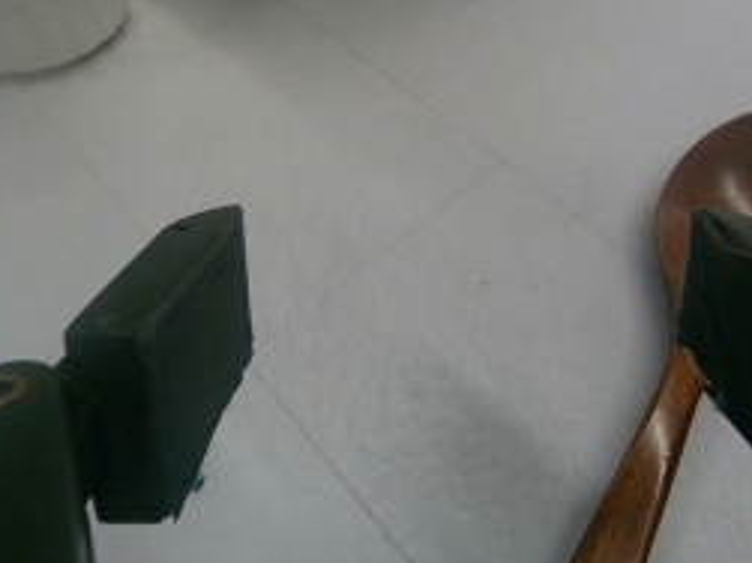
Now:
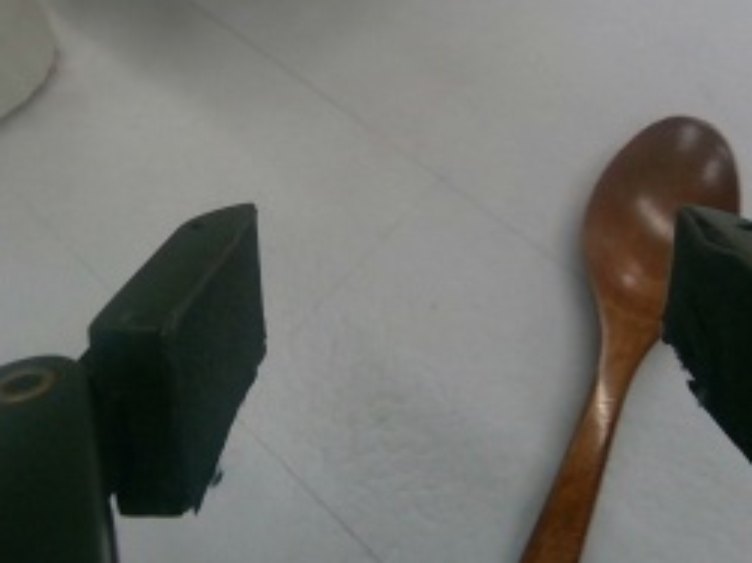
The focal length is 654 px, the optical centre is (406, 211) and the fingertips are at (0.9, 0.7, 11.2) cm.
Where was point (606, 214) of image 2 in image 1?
[682, 204]
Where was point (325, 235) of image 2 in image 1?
[374, 202]
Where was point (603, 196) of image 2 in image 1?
[677, 191]
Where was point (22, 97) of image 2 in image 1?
[87, 48]
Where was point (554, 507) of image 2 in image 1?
[611, 506]
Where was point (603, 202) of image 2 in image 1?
[678, 197]
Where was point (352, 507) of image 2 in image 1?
[373, 484]
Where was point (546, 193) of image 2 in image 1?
[614, 186]
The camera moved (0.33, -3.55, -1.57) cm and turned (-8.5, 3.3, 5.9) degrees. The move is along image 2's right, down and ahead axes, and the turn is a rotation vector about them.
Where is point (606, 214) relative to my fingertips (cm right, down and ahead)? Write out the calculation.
Match in image 1: (682, 204)
Lens distortion: small
Without the rotation = (682, 204) rotated by (8.5, -3.3, -5.9) degrees = (635, 81)
Shift in y = 81 - 214 = -133 px
Pixels from centre = 81 - 211 = -130 px
Depth = (focal length * move down - pixels from centre * move ahead) / shift = (654 * (-3.55) - (-130) * (-1.57)) / (-133) = (-2321.7 - 204.1) / (-133) = -2525.8 / (-133) = 19.0 cm
Right of the camera = (x - centre x) * depth / focal length = (606 - 406) * 19.0 / 654 = 5.8 cm
Down from the camera = (y - centre y) * depth / focal length = (214 - 211) * 19.0 / 654 = 0.1 cm
From the fingertips = (right, down, depth) - fingertips = (5.8, 0.1, 19.0) - (0.9, 0.7, 11.2) = (4.9, -0.6, 7.8) cm
Would the fingertips close on that exact spot? no
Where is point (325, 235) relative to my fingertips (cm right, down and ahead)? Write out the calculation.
Match in image 1: (374, 202)
Lens distortion: small
Without the rotation = (374, 202) rotated by (8.5, -3.3, -5.9) degrees = (330, 109)
Shift in y = 109 - 235 = -126 px
Pixels from centre = 109 - 211 = -102 px
Depth = (focal length * move down - pixels from centre * move ahead) / shift = (654 * (-3.55) - (-102) * (-1.57)) / (-126) = (-2321.7 - 160.14) / (-126) = -2481.84 / (-126) = 19.7 cm
Right of the camera = (x - centre x) * depth / focal length = (325 - 406) * 19.7 / 654 = -2.4 cm
Down from the camera = (y - centre y) * depth / focal length = (235 - 211) * 19.7 / 654 = 0.7 cm
From the fingertips = (right, down, depth) - fingertips = (-2.4, 0.7, 19.7) - (0.9, 0.7, 11.2) = (-3.3, 0.0, 8.5) cm
Would the fingertips close on that exact spot? no
